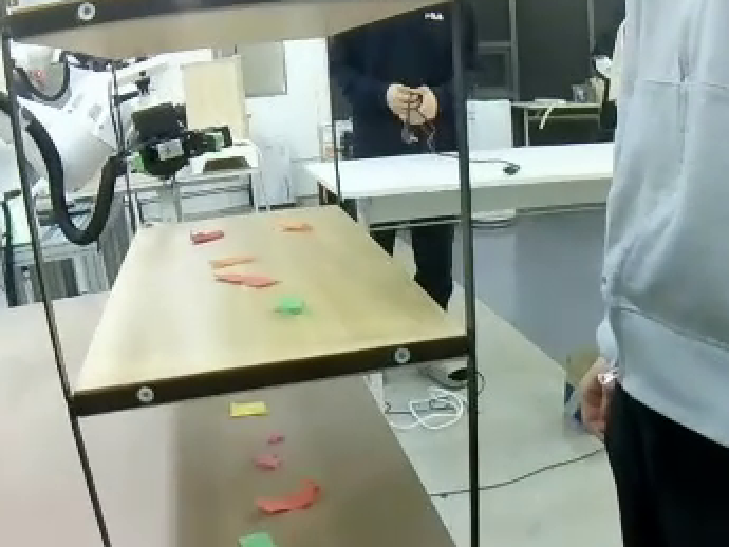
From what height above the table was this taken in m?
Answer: ~0.302 meters
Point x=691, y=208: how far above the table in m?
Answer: ~0.180 meters
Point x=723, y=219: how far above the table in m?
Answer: ~0.176 meters
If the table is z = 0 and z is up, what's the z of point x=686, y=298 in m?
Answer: ~0.108 meters
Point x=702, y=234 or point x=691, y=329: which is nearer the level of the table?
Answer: point x=691, y=329
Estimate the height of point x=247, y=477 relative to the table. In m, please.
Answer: ~0.000 meters
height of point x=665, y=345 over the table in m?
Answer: ~0.060 meters
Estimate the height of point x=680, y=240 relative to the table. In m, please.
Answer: ~0.155 meters
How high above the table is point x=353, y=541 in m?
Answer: ~0.000 meters
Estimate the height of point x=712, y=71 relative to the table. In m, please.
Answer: ~0.283 meters
